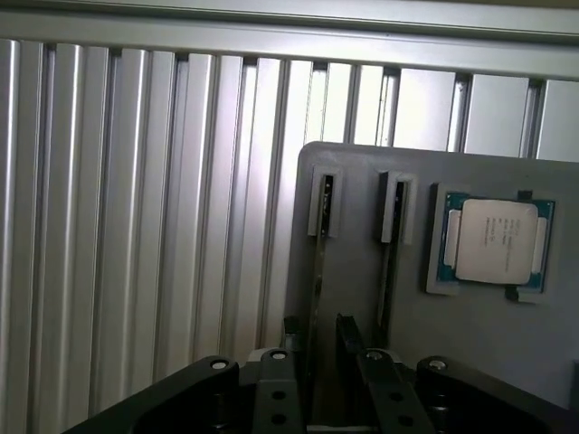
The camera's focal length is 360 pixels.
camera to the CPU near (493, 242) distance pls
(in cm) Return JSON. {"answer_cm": 17.8}
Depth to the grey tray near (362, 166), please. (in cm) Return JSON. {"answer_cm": 19.4}
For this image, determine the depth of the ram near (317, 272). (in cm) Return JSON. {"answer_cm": 18.4}
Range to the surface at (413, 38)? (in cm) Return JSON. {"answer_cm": 19.8}
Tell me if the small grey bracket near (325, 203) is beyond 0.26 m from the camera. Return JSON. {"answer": false}
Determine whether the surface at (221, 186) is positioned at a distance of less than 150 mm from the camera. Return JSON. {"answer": false}
